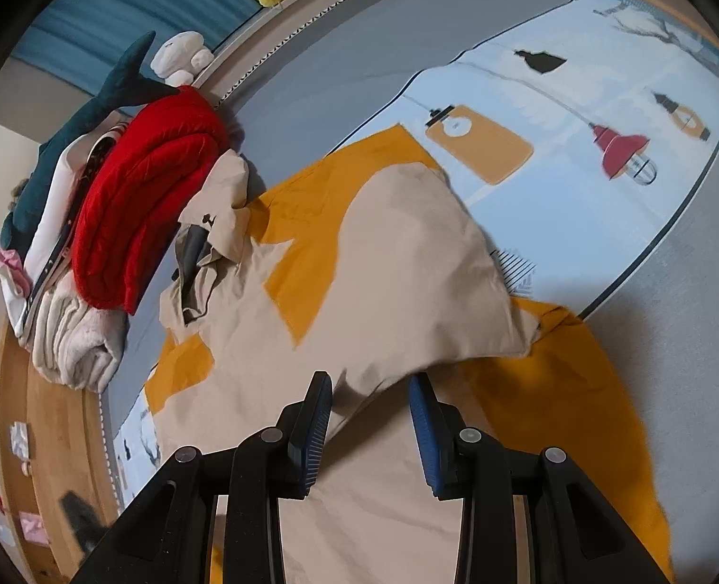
Q: Work out whether the spot at pixel 134,307 or the red quilted jacket at pixel 140,195 is the more distant one.
A: the spot at pixel 134,307
Q: closest to cam between the spot at pixel 377,523 and the spot at pixel 283,327?
A: the spot at pixel 377,523
Q: From the camera, how far is the spot at pixel 582,289?
A: 6.2 inches
Q: Determine whether the mat at pixel 581,138 is positioned at a distance of less than 3 inches from the camera.
A: no
Q: What's the distance to the spot at pixel 557,205 from the camera position?
A: 7.1 inches
Q: Distance of the spot at pixel 500,366 from the lens?
A: 6.7 inches
Q: how far away is the spot at pixel 216,228 from the camera in this shot
A: 12.7 inches
Q: Not the pixel distance, the real one: how far is the red quilted jacket at pixel 140,195 from the mat at pixel 581,138?
A: 28.0 inches
